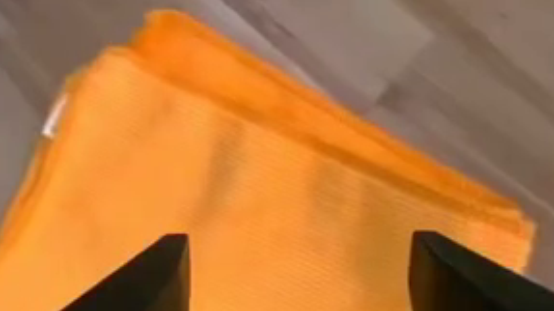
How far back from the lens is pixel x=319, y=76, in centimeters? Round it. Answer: Depth: 25 centimeters.
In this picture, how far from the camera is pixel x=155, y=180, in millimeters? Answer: Close to 250 millimeters.
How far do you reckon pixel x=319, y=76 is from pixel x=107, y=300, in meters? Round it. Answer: Somewhere around 0.19 meters.
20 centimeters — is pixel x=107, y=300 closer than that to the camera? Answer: Yes
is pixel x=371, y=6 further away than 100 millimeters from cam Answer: Yes
